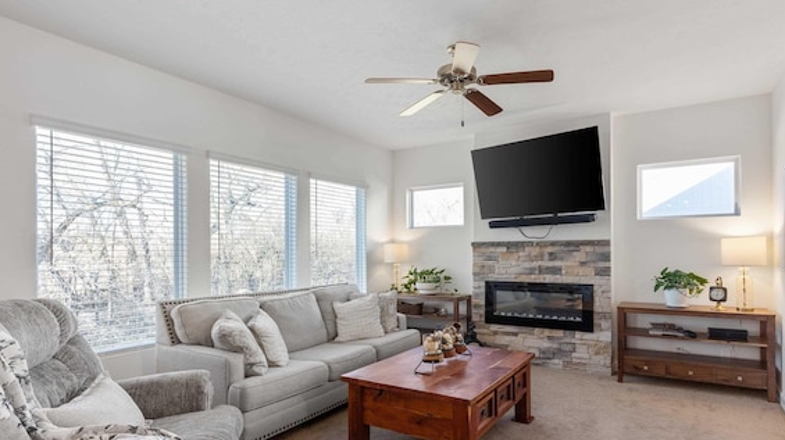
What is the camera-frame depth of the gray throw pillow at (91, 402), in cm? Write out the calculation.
Edge pixels: (44, 411), (139, 408)
True size across the line of sight ≈ 36.1 cm
Size in pixels = √((139 − 44)² + (411 − 408)²) = 95 px
Focal length ≈ 440 px
Depth = focal length × true size / size in pixels = 440 × 36.1 / 95 = 167.2 cm
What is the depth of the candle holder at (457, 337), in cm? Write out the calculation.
Edge pixels: (456, 322), (456, 354)
True size across the line of sight ≈ 23.9 cm
Size in pixels = 354 − 322 = 32 px
Depth = focal length × true size / size in pixels = 440 × 23.9 / 32 = 328.6 cm
